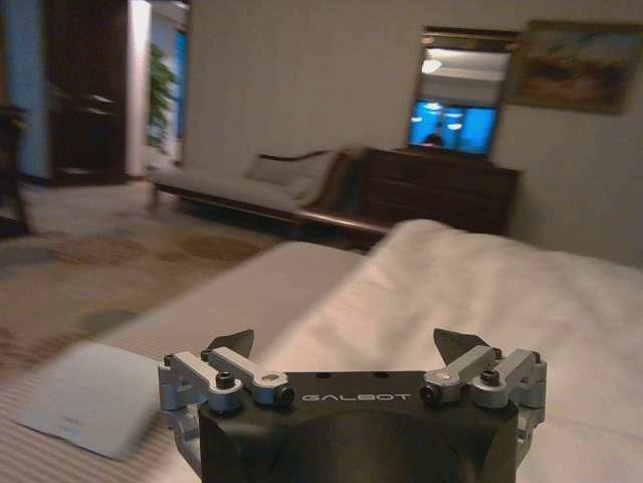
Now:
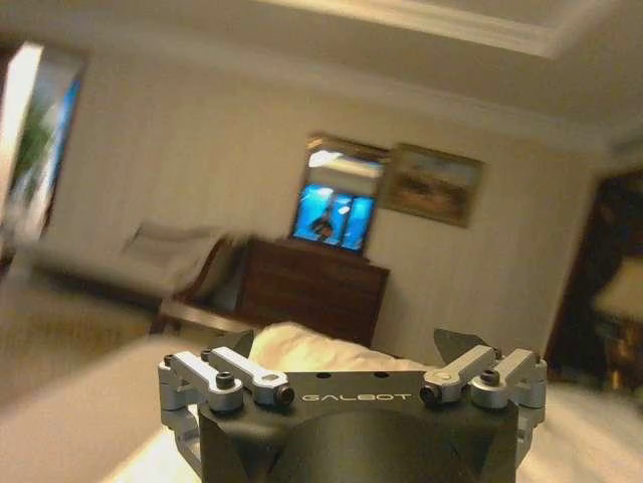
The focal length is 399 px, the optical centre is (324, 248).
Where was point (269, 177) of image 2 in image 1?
[380, 85]
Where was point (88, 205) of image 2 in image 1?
[212, 136]
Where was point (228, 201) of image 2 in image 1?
[340, 116]
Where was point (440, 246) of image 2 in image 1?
[583, 140]
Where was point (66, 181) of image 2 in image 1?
[191, 115]
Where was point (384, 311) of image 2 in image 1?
[513, 219]
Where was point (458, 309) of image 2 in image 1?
[605, 212]
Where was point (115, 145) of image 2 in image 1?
[228, 73]
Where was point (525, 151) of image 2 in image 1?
out of view
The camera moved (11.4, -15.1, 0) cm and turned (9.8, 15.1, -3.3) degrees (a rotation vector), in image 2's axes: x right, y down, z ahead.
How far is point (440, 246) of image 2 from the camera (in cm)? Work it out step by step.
In image 1: (583, 140)
Lens distortion: small
With the camera's turn undone = (583, 140) rotated by (-9.8, -15.1, 3.3) degrees = (451, 229)
Shift in y = 229 - 246 = -17 px
Pixels from centre = 229 - 248 = -19 px
Depth = (focal length × move down - pixels from centre × move ahead) / shift = (399 × (-15.1) - (-19) × 0) / (-17) = (-6024.9 - 0) / (-17) = -6024.9 / (-17) = 354.4 cm
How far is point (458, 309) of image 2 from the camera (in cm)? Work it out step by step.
In image 1: (605, 212)
Lens distortion: small
With the camera's turn undone = (605, 212) rotated by (-9.8, -15.1, 3.3) degrees = (470, 292)
Shift in y = 292 - 309 = -17 px
Pixels from centre = 292 - 248 = 44 px
Depth = (focal length × move down - pixels from centre × move ahead) / shift = (399 × (-15.1) - 44 × 0) / (-17) = (-6024.9 - 0) / (-17) = -6024.9 / (-17) = 354.4 cm
